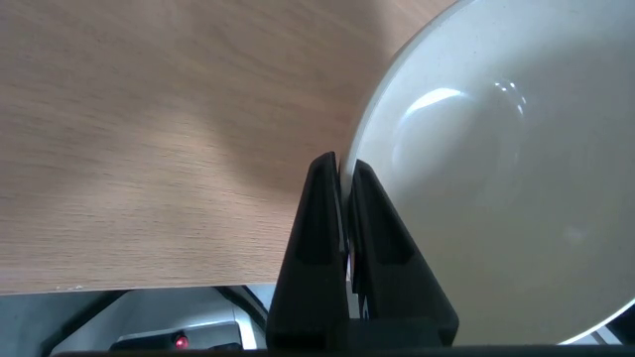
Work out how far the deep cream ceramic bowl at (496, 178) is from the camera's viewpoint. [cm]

16.8

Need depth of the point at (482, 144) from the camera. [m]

0.163

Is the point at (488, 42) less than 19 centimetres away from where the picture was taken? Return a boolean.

True

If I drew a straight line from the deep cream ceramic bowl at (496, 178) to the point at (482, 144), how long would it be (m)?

0.021

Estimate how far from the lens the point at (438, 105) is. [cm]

14.9

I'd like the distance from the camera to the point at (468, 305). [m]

0.152

